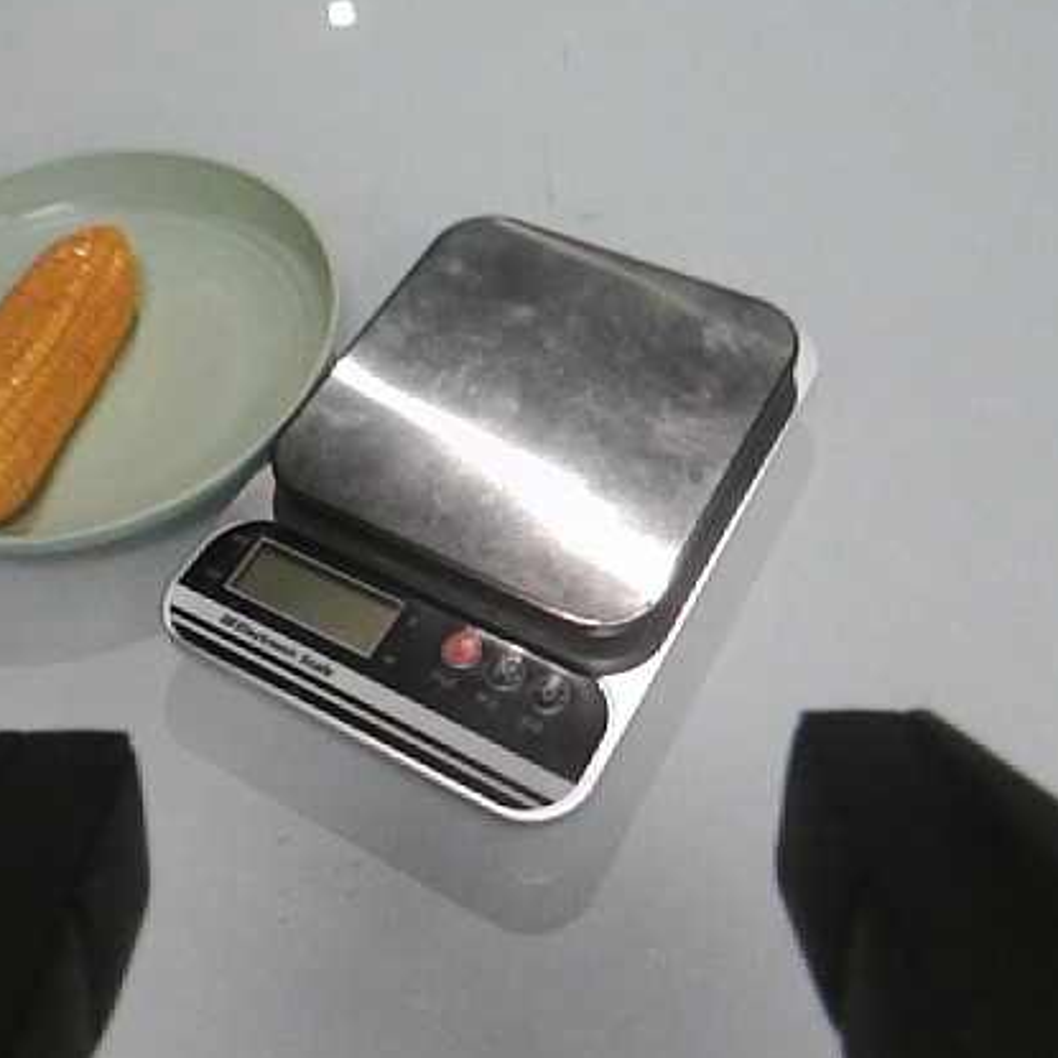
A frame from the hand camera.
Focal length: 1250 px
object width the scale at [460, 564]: 14.1 centimetres
